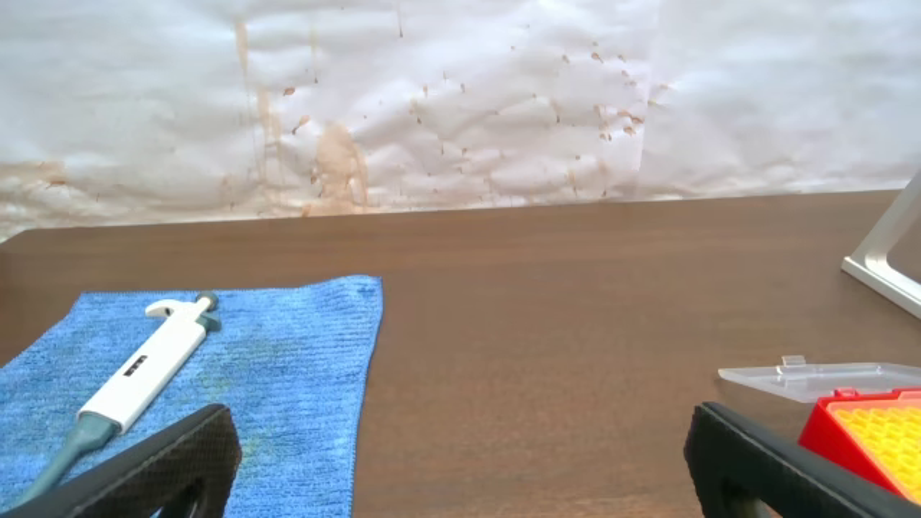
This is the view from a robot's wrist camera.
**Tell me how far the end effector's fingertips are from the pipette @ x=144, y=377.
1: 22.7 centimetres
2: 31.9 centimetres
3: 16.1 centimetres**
2

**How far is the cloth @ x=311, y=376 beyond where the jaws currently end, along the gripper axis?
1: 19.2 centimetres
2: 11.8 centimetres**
1

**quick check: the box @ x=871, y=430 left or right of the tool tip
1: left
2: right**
2

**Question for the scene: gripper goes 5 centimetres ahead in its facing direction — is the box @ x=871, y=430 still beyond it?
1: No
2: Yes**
2

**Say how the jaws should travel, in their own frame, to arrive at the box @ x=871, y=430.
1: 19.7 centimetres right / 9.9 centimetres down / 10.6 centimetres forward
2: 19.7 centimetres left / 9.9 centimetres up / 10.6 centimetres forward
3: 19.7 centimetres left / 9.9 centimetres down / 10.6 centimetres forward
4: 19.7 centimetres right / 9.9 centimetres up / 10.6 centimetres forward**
1

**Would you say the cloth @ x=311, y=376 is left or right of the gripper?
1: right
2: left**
2

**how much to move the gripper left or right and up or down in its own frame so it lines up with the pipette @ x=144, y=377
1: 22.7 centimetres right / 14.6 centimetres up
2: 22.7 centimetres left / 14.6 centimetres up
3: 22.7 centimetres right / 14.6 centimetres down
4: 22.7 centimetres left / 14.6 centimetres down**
4

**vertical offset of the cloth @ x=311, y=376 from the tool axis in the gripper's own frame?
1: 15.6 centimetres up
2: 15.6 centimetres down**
2

